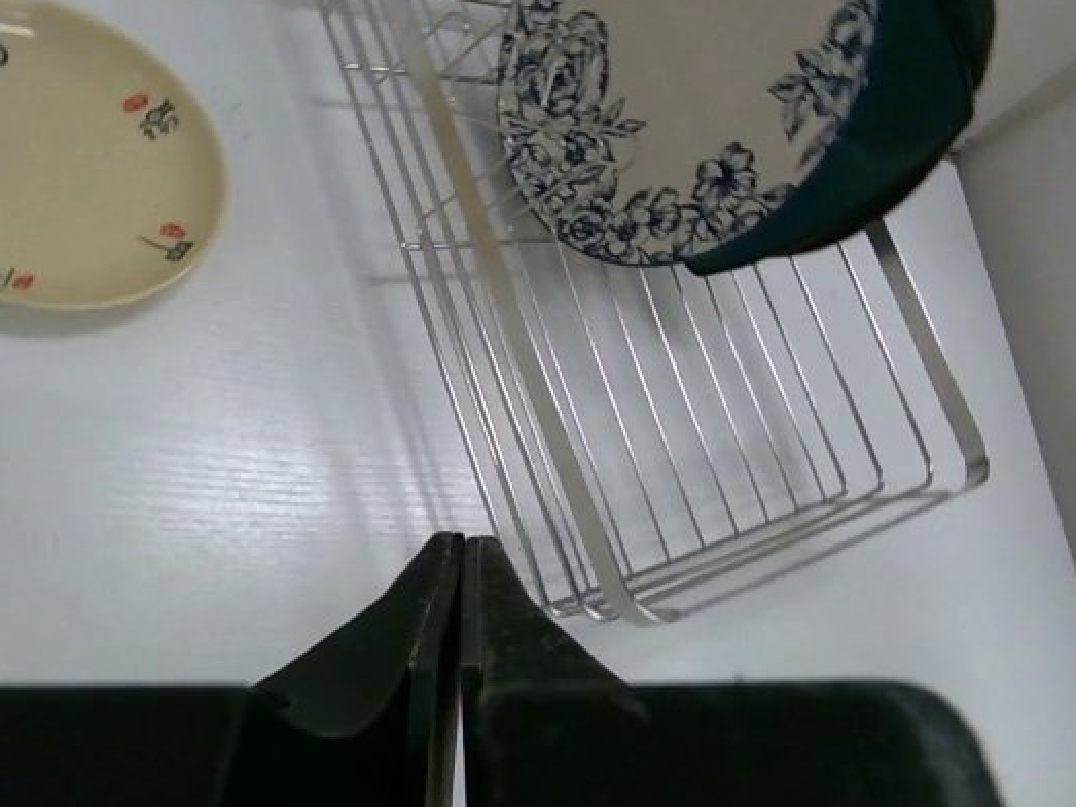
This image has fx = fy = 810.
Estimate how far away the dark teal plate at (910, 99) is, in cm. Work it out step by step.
Real span ≈ 25.3 cm
Edges: (496, 115), (972, 115)
Apparent span = 972 - 496 = 476 px
Depth = focal length × real span / apparent span = 810 × 25.3 / 476 = 43.1 cm
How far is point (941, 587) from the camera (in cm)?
60.2
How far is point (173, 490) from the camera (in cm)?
33.4
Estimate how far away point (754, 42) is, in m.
0.384
